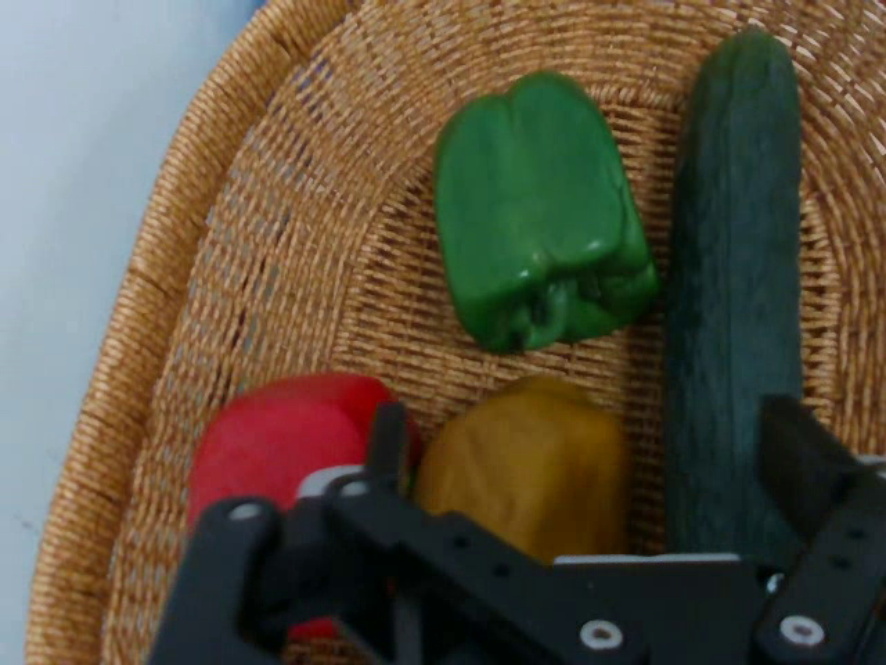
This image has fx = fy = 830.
Q: If only the left half of the picture were kept, would the cucumber be cropped out?
A: yes
Q: In standard image coordinates, where y grows downward, which of the red pepper at pixel [270, 444] or the cucumber has the smaller y value?
A: the cucumber
Q: If I put my fingers on the right side of the red pepper at pixel [270, 444], from the camera's view, are they between the red pepper at pixel [270, 444] and the green pepper at pixel [541, 209]?
A: yes
Q: Sliding the red pepper at pixel [270, 444] straight sideways in the image until it meets the yellow pepper at pixel [532, 463], which direction would it travel: right or left?
A: right
Q: Which way would a fan aimed from the cucumber at the green pepper at pixel [541, 209] push the air, right or left as seen by the camera?
A: left
